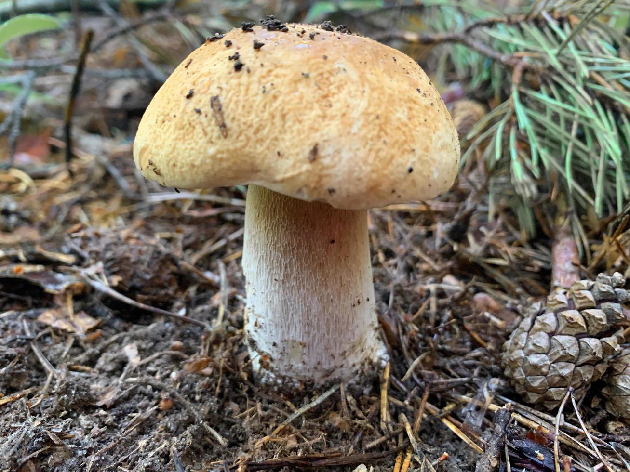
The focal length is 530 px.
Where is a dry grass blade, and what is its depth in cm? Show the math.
Pixel: (136, 303)
Opposite edges: (77, 270), (209, 330)
Size in pixels = √((209 - 77)² + (330 - 270)²) = 145 px
True size ≈ 5.6 cm
Depth = focal length · true size / size in pixels = 530 · 5.6 / 145 = 20.5 cm
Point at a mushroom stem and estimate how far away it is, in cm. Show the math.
Pixel: (309, 289)
Opposite edges: (288, 196), (326, 381)
Size in pixels = √((326 - 288)² + (381 - 196)²) = 189 px
True size ≈ 6.0 cm
Depth = focal length · true size / size in pixels = 530 · 6.0 / 189 = 16.8 cm
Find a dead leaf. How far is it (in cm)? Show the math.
Pixel: (68, 321)
Opposite edges: (38, 316), (97, 325)
Size in pixels = √((97 - 38)² + (325 - 316)²) = 60 px
True size ≈ 2.2 cm
Depth = focal length · true size / size in pixels = 530 · 2.2 / 60 = 19.4 cm
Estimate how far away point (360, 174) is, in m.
0.127
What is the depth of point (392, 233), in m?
0.253
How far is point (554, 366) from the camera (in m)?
0.163
